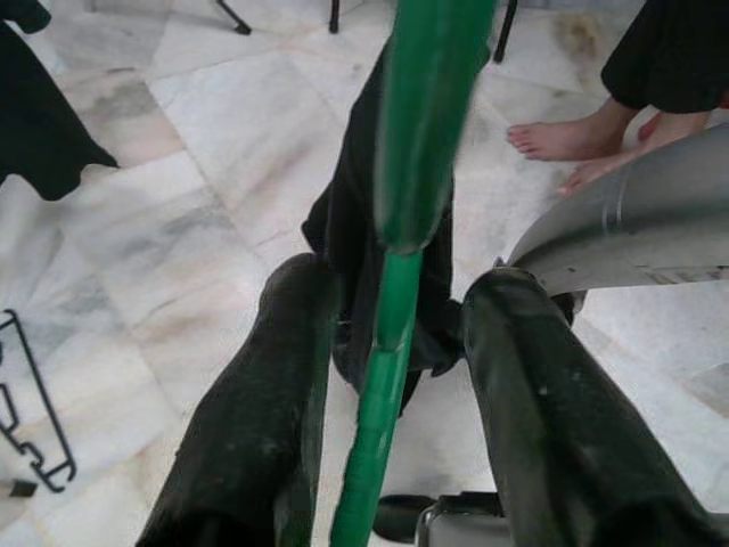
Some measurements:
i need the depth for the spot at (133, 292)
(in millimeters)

About 866 millimeters from the camera.

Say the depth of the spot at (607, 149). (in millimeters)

The depth is 928 millimeters.

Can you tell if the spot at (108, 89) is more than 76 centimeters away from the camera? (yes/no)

Yes.

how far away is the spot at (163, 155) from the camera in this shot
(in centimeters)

About 97.3 centimeters from the camera.

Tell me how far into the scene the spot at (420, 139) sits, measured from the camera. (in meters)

It's about 0.067 meters away.

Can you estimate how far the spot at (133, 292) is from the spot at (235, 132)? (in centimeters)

Roughly 39.8 centimeters in a straight line.

